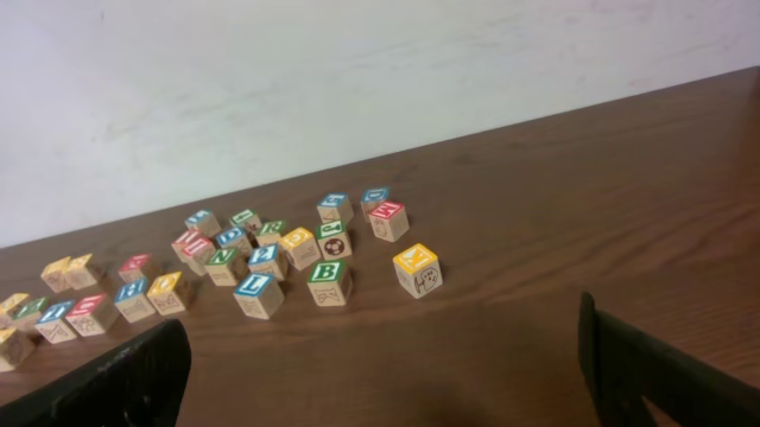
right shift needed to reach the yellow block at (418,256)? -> Yes
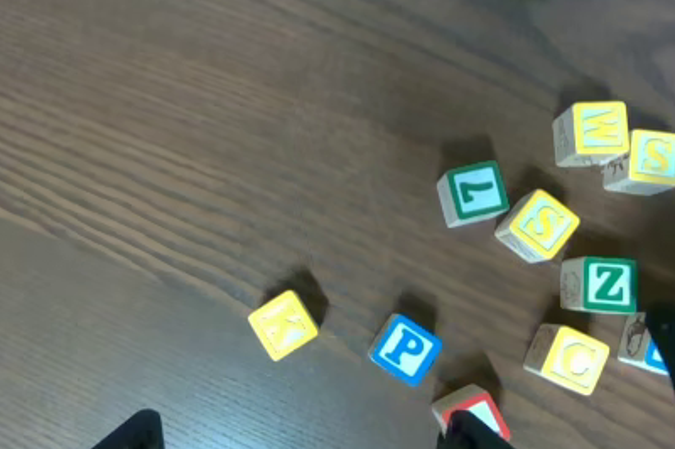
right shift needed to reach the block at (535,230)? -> Yes
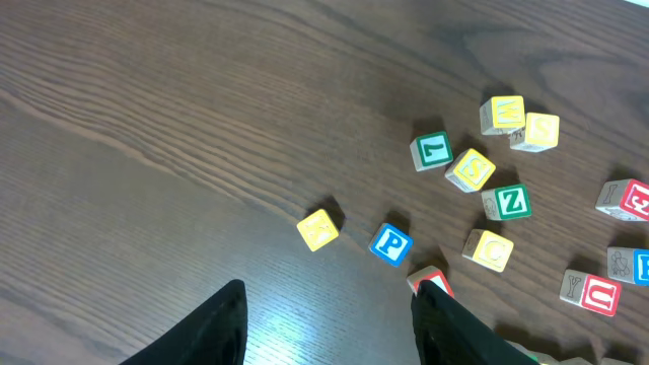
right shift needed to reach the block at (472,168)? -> Yes
